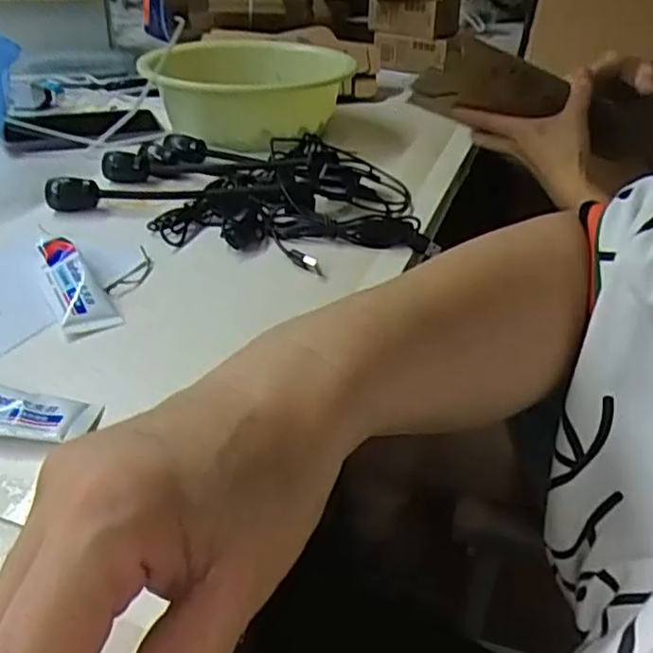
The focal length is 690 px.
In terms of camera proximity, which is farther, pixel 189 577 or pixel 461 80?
pixel 461 80

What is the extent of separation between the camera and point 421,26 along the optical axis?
1047 millimetres

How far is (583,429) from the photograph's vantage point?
1.013 ft

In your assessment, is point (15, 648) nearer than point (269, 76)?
Yes

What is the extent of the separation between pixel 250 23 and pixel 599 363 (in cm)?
97.8

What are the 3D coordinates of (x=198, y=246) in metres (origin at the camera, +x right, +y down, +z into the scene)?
(-0.104, -0.065, 0.556)

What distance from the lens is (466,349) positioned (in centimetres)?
25.8

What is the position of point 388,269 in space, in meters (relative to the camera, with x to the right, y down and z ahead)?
(0.048, -0.045, 0.536)

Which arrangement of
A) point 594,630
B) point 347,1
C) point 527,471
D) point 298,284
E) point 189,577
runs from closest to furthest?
point 189,577 → point 594,630 → point 298,284 → point 527,471 → point 347,1

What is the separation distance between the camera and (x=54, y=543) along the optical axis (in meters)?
0.151

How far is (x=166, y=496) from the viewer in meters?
0.158

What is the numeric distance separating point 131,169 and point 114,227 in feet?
0.340

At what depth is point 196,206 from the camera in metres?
0.576

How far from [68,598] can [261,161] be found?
554mm

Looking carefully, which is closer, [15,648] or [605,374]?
[15,648]

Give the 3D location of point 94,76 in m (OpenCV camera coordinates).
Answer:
(-0.324, -0.349, 0.955)

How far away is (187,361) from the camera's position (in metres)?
0.450

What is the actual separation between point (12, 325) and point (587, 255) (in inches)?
13.82

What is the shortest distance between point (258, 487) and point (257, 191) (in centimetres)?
44.9

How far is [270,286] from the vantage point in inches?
20.06

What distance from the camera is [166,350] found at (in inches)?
17.81

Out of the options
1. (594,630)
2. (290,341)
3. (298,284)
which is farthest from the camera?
(298,284)
